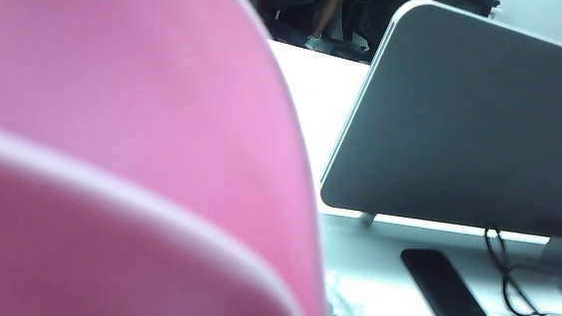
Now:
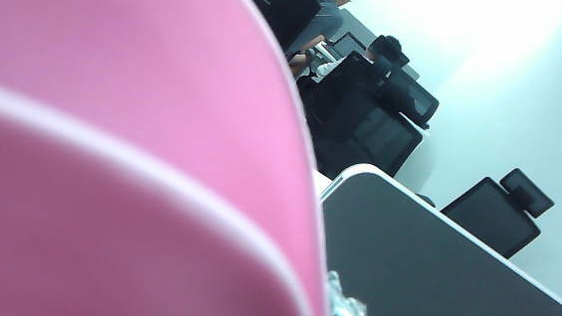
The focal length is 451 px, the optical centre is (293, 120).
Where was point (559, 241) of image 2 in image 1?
out of view
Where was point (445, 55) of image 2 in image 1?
out of view
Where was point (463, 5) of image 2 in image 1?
out of view
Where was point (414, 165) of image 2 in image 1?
hidden
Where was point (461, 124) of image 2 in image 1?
out of view
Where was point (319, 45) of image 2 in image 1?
out of view
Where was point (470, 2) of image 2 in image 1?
out of view
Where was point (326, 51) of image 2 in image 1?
out of view
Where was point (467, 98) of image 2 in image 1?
out of view
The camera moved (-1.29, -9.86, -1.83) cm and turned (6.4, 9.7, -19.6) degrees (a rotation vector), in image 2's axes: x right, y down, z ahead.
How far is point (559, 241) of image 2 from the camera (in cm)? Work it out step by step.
Match in image 1: out of view, so can't triangulate
Depth ≈ 299.6 cm
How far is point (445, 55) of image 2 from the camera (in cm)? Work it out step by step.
Match in image 1: out of view, so can't triangulate
Depth ≈ 457.3 cm
